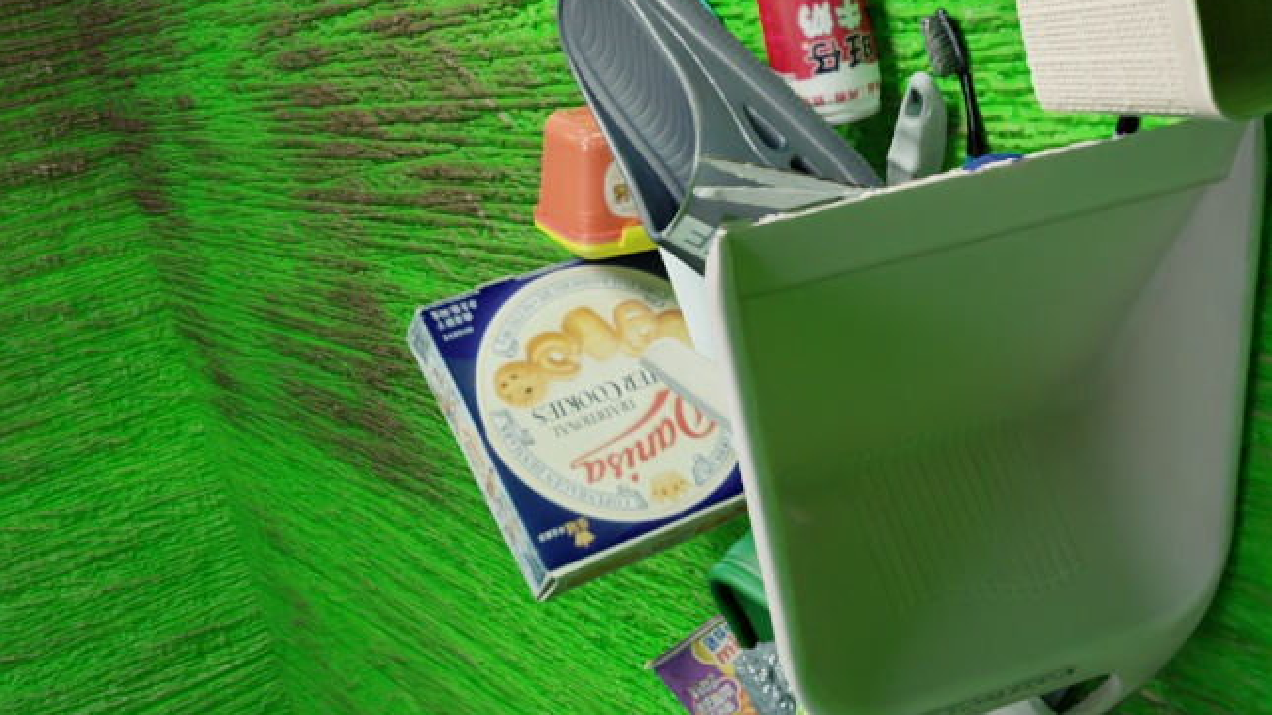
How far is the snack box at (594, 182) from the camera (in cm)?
108.6
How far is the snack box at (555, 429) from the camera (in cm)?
108.0
